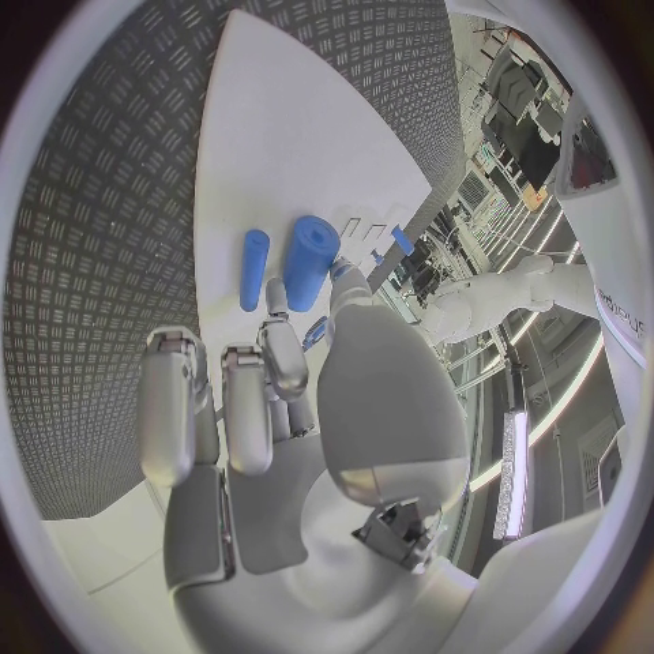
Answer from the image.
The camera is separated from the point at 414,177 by 19.6 cm.
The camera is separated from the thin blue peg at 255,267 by 9.9 cm.
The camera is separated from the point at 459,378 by 197.1 cm.
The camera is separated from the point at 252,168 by 7.0 cm.
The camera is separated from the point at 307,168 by 9.1 cm.
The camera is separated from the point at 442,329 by 34.0 cm.
